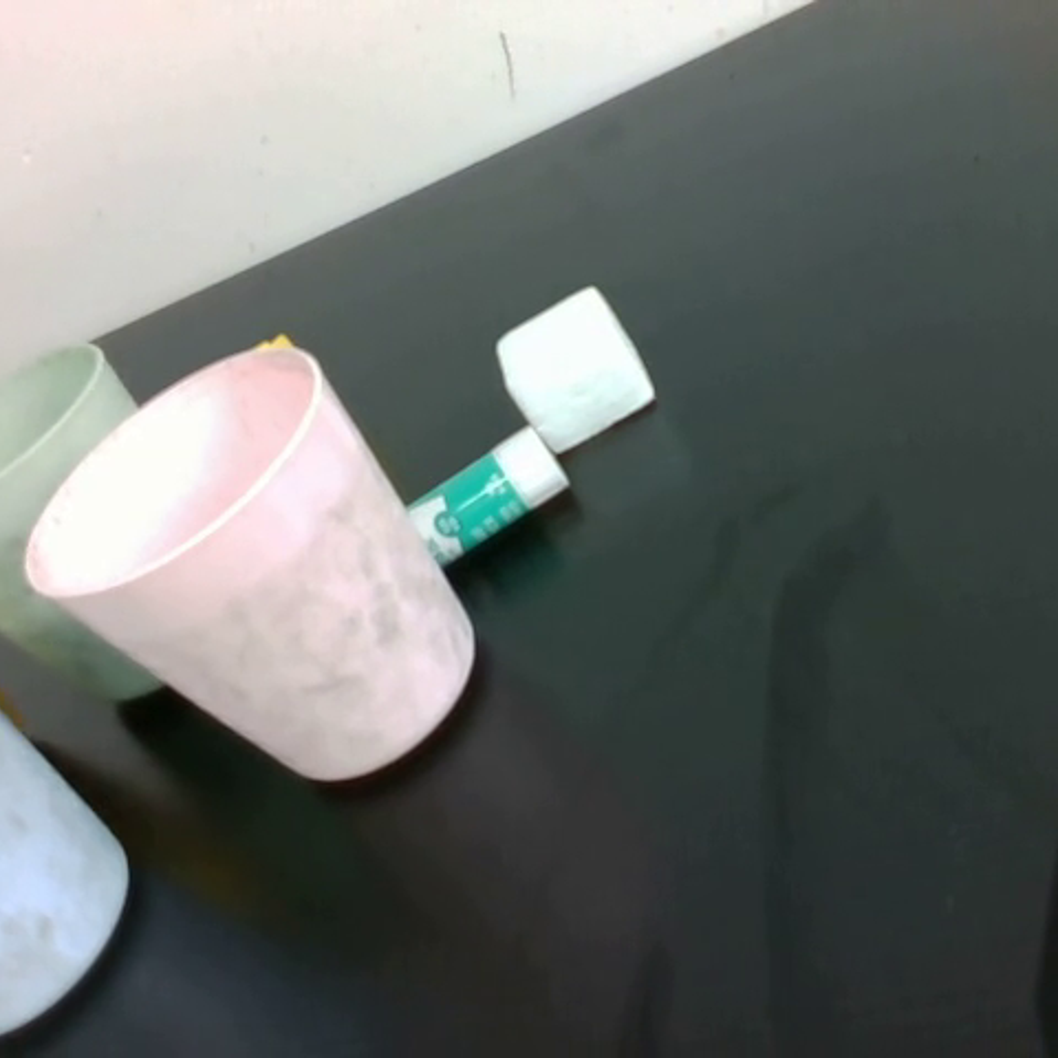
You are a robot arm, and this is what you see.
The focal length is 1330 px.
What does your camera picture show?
It shows some pastel cups on a dark surface, along with a green and white tube and a white, block-like object.
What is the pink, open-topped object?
A pink cup
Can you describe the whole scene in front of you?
A dark tabletop runs up to a pale, slightly marked surface at the upper left. A pink cup stands with a green cup behind it, and part of a pale blue object shows at the left edge. Beside the pink cup are a green and white tube and a white object with a blocky shape, while the right side of the table is mostly clear.
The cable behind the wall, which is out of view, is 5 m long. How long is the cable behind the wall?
The cable behind the wall is 5 m long.
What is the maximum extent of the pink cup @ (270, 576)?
Approx. 9.5 cm.
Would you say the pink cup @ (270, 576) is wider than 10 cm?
No.
